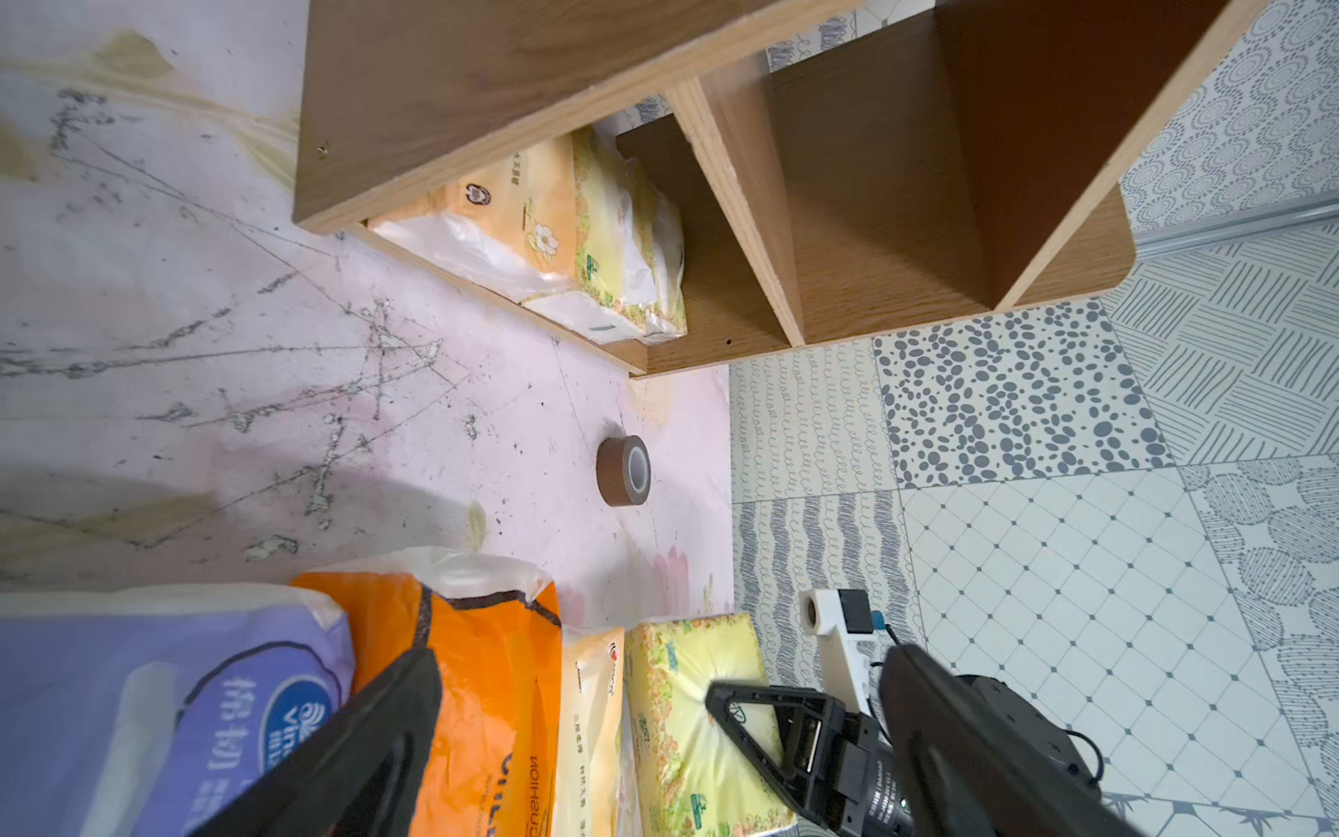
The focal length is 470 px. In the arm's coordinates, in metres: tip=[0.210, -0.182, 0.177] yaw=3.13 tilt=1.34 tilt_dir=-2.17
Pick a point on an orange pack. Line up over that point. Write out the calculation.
Orange pack: pixel (490, 635)
Going straight down, the gripper lands at: (328, 671)
Offset right in the picture ~ 0.049 m
Offset up in the picture ~ 0.011 m
Picture right, in the arm's axes = (cos(yaw), sin(yaw)) = (cos(3.13), sin(3.13)) = (-1.000, 0.012)
Picture up, in the arm's axes = (-sin(yaw), cos(yaw)) = (-0.012, -1.000)
Move = offset right * picture right + offset up * picture up = 0.049 * (-1.000, 0.012) + 0.011 * (-0.012, -1.000) = (-0.049, -0.010) m
New position = tip + move = (0.210, -0.182) + (-0.049, -0.010) = (0.161, -0.192) m
Length of the move = sqrt((-0.049)**2 + (-0.010)**2) = 0.050 m
Lined up before moving (within 0.02 m)? 0.050 >= 0.02, so no
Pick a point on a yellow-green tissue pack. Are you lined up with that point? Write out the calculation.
Yellow-green tissue pack: pixel (704, 794)
Going straight down, the gripper lands at: (328, 671)
Offset right in the picture ~ 0.243 m
Offset up in the picture ~ -0.066 m
Picture right, in the arm's axes = (cos(yaw), sin(yaw)) = (cos(3.13), sin(3.13)) = (-1.000, 0.012)
Picture up, in the arm's axes = (-sin(yaw), cos(yaw)) = (-0.012, -1.000)
Move = offset right * picture right + offset up * picture up = 0.243 * (-1.000, 0.012) + (-0.066) * (-0.012, -1.000) = (-0.242, 0.069) m
New position = tip + move = (0.210, -0.182) + (-0.242, 0.069) = (-0.032, -0.113) m
Length of the move = sqrt((-0.242)**2 + 0.069**2) = 0.252 m
Lined up (within 0.02 m)? 0.252 >= 0.02, so no
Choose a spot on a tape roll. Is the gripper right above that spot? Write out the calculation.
Tape roll: pixel (621, 457)
Going straight down, the gripper lands at: (328, 671)
Offset right in the picture ~ 0.223 m
Offset up in the picture ~ 0.145 m
Picture right, in the arm's axes = (cos(yaw), sin(yaw)) = (cos(3.13), sin(3.13)) = (-1.000, 0.012)
Picture up, in the arm's axes = (-sin(yaw), cos(yaw)) = (-0.012, -1.000)
Move = offset right * picture right + offset up * picture up = 0.223 * (-1.000, 0.012) + 0.145 * (-0.012, -1.000) = (-0.225, -0.142) m
New position = tip + move = (0.210, -0.182) + (-0.225, -0.142) = (-0.015, -0.324) m
Length of the move = sqrt((-0.225)**2 + (-0.142)**2) = 0.266 m
Lined up (within 0.02 m)? 0.266 >= 0.02, so no
